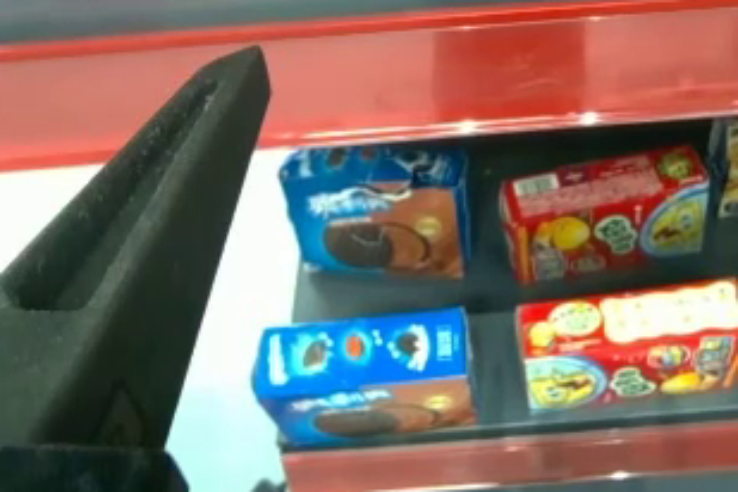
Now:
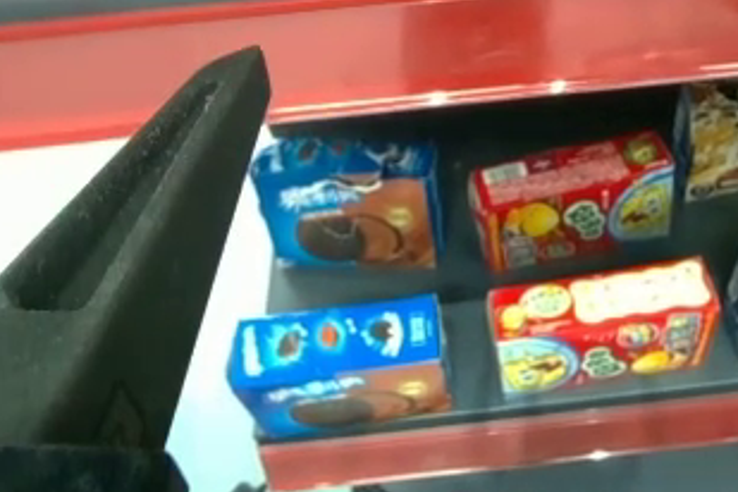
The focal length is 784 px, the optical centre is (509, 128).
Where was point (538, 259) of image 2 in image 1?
[567, 272]
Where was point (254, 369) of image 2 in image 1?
[279, 377]
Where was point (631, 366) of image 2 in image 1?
[660, 387]
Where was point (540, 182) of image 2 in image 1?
[572, 196]
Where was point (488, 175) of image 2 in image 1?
[519, 187]
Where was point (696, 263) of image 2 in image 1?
[730, 284]
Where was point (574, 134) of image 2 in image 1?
[608, 147]
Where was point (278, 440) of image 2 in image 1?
[301, 448]
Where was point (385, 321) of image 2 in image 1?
[412, 333]
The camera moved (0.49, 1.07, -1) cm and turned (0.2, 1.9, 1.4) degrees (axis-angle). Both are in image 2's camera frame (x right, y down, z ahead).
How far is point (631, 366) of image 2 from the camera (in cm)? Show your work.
Match in image 1: (660, 387)
Lens distortion: small
Without the rotation = (660, 387) rotated by (-0.2, -1.9, -1.4) degrees = (640, 385)
Shift in y = 385 - 366 = 19 px
Pixels from centre = 385 - 128 = 257 px
Depth = (focal length · move down - pixels from centre · move ahead) / shift = (784 · 1.07 - 257 · (-1)) / 19 = (838.88 - (-257)) / 19 = 1095.88 / 19 = 57.7 cm
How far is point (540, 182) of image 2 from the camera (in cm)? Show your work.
Match in image 1: (572, 196)
Lens distortion: small
Without the rotation = (572, 196) rotated by (-0.2, -1.9, -1.4) degrees = (548, 197)
Shift in y = 197 - 182 = 15 px
Pixels from centre = 197 - 128 = 69 px
Depth = (focal length · move down - pixels from centre · move ahead) / shift = (784 · 1.07 - 69 · (-1)) / 15 = (838.88 - (-69)) / 15 = 907.88 / 15 = 60.5 cm
